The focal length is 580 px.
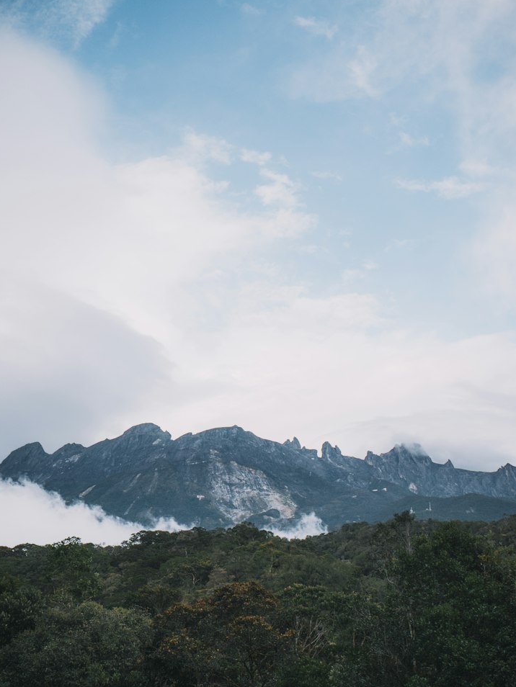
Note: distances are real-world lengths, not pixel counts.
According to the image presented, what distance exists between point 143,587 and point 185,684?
2194 centimetres

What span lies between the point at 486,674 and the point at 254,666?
7.80 metres

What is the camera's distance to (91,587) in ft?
114

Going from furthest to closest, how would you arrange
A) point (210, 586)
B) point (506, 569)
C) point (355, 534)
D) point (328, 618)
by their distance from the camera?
point (355, 534), point (210, 586), point (328, 618), point (506, 569)

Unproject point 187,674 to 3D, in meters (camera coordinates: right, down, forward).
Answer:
(-2.22, 10.54, 17.71)

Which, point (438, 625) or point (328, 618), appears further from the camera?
point (328, 618)

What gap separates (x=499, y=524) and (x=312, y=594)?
135 feet

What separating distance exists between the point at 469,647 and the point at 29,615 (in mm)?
16539

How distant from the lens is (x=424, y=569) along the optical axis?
58.7 ft

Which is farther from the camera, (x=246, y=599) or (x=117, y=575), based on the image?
(x=117, y=575)

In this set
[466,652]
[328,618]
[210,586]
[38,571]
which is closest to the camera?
[466,652]

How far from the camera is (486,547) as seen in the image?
21.1 m

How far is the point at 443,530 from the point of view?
21103 millimetres

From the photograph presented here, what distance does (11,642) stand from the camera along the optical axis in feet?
66.5

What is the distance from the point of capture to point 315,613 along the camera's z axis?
23171 millimetres

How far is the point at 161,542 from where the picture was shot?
239ft

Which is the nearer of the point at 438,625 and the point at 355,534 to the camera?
the point at 438,625

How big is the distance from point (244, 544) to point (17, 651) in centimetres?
5014

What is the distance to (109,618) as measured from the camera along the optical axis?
1836cm

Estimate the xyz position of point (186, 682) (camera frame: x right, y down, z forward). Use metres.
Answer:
(-2.29, 10.89, 17.85)

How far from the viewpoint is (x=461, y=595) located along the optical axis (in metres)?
16.0

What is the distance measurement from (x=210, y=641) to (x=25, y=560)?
141ft

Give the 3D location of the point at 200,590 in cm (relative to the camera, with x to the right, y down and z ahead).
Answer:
(-401, 1743, 3952)
